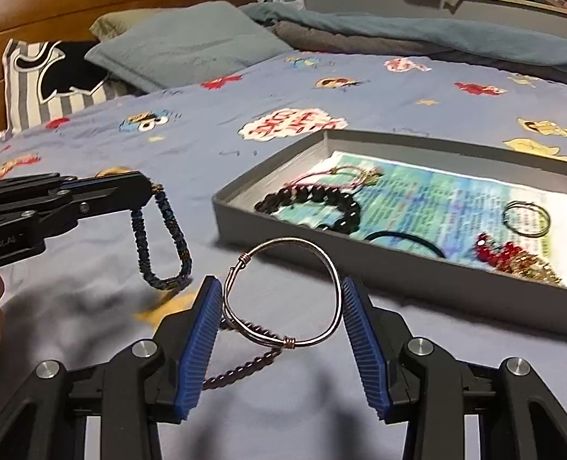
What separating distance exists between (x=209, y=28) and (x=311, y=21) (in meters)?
0.425

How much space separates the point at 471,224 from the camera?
0.238 meters

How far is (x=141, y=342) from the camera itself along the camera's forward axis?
0.080m

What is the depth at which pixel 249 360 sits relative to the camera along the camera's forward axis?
16.9 cm

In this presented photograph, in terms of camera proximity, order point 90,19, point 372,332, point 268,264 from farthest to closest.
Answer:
1. point 90,19
2. point 268,264
3. point 372,332

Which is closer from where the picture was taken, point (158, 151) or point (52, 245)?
point (52, 245)

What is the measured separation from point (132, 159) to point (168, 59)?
0.557m

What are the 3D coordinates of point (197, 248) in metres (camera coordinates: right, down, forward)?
(-0.069, 0.015, 0.264)

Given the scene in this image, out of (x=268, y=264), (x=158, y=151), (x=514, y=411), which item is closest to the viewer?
(x=514, y=411)

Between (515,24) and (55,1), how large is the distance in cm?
247.5

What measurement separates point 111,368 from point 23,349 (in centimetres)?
20.0

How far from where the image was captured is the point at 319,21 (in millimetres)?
1145

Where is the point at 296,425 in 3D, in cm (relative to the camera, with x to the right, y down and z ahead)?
(0.6, 9.0, 13.5)

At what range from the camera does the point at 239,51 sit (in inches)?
39.76

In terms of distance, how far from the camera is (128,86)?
2.849 ft

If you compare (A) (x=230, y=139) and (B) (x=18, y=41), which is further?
(B) (x=18, y=41)

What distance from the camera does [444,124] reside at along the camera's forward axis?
438 millimetres

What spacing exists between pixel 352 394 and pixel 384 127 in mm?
393

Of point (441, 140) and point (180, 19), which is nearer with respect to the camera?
point (441, 140)

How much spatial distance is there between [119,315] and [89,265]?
6.9cm

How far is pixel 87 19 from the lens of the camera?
93.6 centimetres

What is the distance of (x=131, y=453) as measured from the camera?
4.7 centimetres

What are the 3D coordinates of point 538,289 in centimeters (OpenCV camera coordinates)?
(12.9, 3.3, 13.2)
